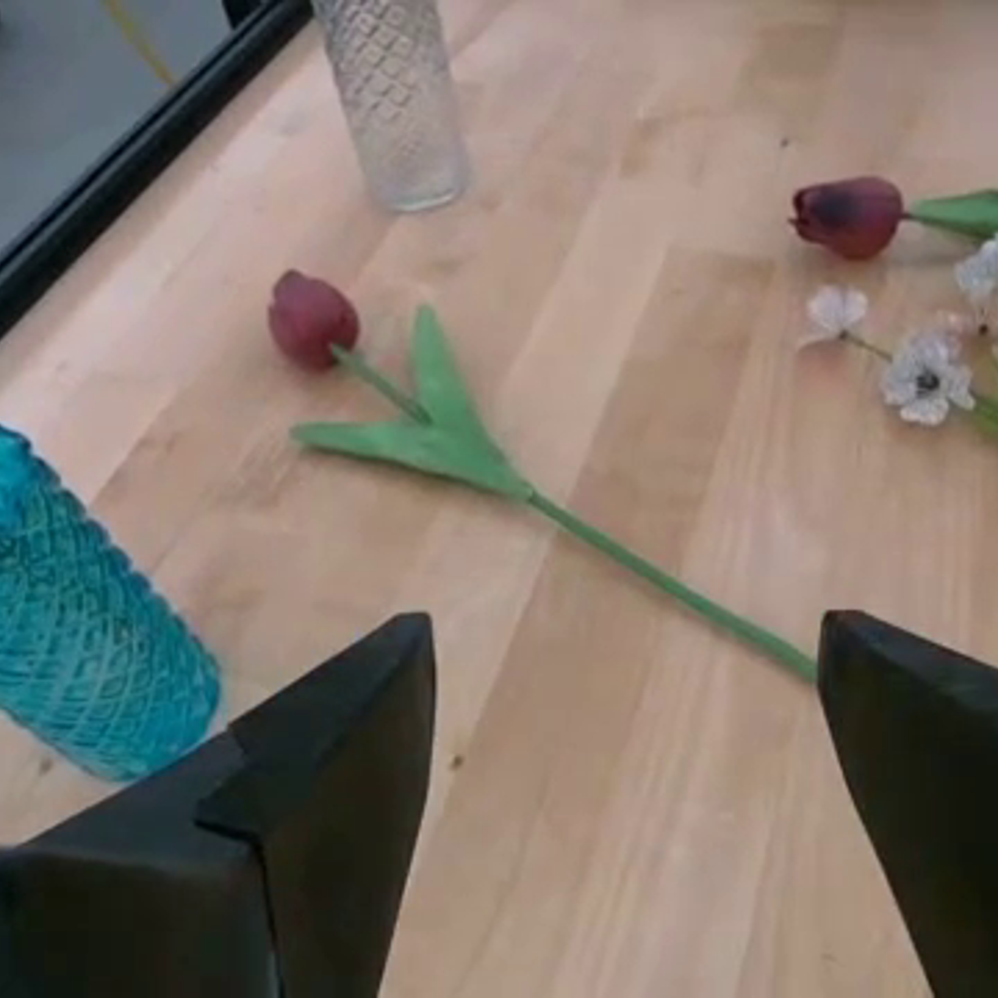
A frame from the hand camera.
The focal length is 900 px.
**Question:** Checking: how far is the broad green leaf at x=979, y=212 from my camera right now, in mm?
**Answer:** The depth is 372 millimetres.

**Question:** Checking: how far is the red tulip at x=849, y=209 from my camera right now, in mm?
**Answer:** The depth is 374 millimetres.

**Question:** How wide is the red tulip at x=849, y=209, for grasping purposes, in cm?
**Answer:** roughly 3.1 centimetres

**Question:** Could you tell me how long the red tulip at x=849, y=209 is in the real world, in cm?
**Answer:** Best guess, 4.4 centimetres.

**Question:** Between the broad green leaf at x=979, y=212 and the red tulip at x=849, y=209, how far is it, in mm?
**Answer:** About 54 millimetres.

